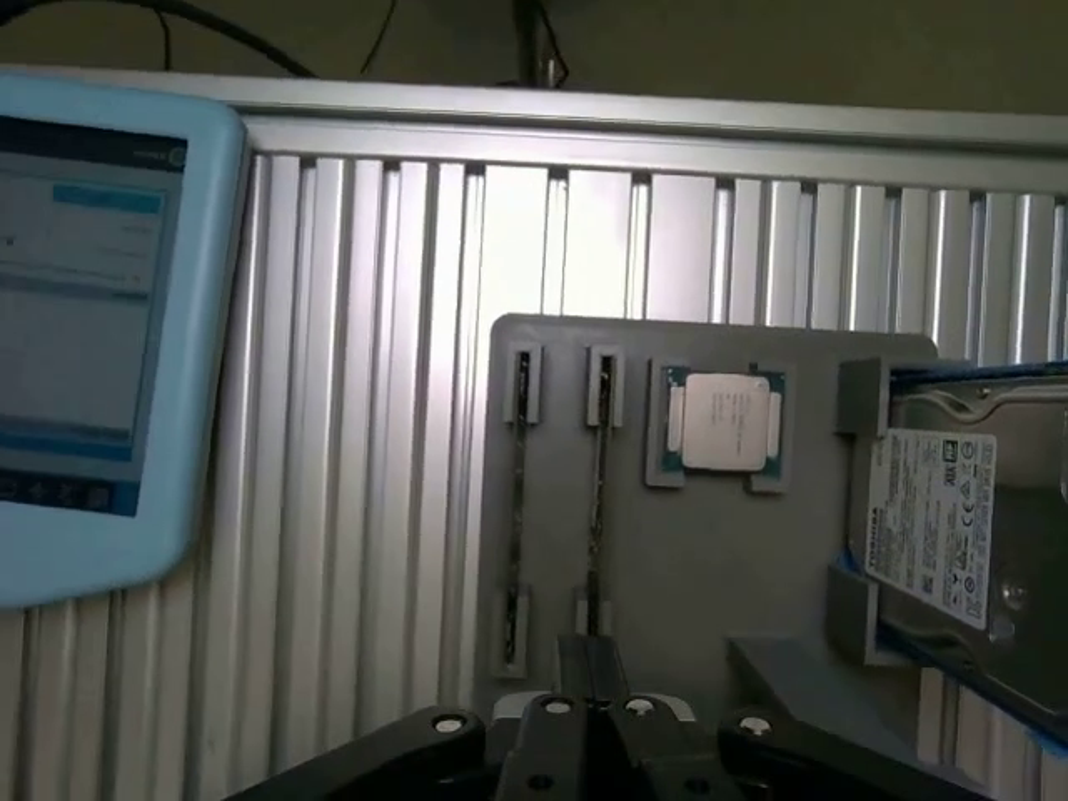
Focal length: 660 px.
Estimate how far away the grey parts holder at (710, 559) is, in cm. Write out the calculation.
True size: about 17.8 cm
Opposite edges: (694, 710), (714, 325)
Apparent size = sqrt((714 - 694)^2 + (710 - 325)^2) = 386 px
Depth = focal length * true size / apparent size = 660 * 17.8 / 386 = 30.4 cm
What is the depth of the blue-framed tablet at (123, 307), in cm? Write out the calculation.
True size: about 21.2 cm
Opposite edges: (123, 89), (123, 584)
Apparent size = 584 - 89 = 495 px
Depth = focal length * true size / apparent size = 660 * 21.2 / 495 = 28.3 cm
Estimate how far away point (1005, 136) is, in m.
0.308
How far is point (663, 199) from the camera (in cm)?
31.2
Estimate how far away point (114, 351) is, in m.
0.279
